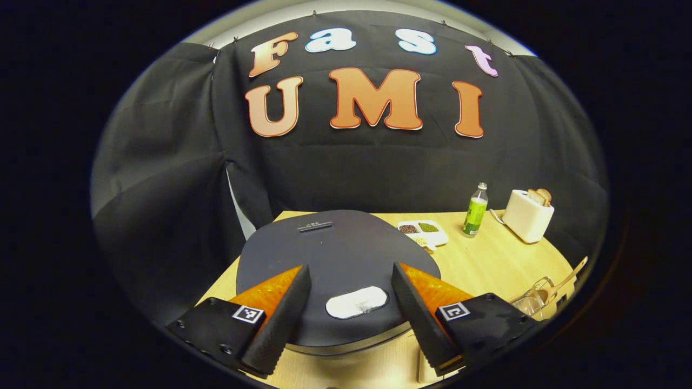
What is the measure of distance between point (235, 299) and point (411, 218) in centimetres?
68.9

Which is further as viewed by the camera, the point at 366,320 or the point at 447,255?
the point at 447,255

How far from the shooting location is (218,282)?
318mm

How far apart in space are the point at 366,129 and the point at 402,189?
33.1 cm

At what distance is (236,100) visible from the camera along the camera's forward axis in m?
0.660

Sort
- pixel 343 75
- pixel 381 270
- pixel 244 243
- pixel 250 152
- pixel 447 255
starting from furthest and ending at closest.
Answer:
pixel 244 243, pixel 250 152, pixel 343 75, pixel 447 255, pixel 381 270

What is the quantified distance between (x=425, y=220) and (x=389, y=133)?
0.422 metres

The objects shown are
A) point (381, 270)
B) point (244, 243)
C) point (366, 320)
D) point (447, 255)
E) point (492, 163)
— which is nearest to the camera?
point (366, 320)

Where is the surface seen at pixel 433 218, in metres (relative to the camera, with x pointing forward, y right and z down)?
(0.655, 0.365, 0.095)

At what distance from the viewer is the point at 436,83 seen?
1.643 feet

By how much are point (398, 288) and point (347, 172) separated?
2.134ft

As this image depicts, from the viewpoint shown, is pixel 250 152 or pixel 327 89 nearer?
pixel 327 89

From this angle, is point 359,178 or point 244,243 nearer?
point 359,178

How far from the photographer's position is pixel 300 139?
0.700m

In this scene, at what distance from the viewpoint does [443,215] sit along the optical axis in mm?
666

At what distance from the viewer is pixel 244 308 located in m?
0.065

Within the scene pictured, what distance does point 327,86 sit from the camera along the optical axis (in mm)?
573

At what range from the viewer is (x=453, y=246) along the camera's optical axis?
0.451m

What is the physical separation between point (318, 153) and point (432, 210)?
60.8cm

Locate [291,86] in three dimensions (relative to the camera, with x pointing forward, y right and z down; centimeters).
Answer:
(58.1, -23.8, -55.7)

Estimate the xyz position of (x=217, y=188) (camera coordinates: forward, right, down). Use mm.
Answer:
(748, -694, -57)

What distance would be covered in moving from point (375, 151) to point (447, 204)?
0.448m

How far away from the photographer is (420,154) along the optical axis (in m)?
0.656
